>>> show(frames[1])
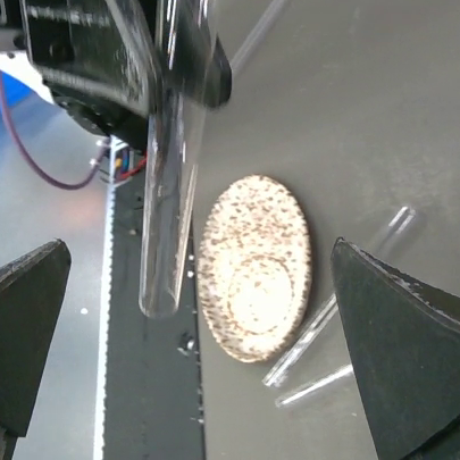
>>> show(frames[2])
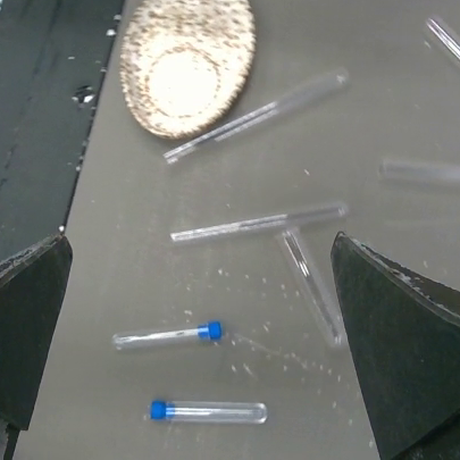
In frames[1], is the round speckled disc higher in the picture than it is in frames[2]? No
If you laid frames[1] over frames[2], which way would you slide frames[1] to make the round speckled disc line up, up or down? Up
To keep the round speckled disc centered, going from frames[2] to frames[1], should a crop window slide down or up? Down
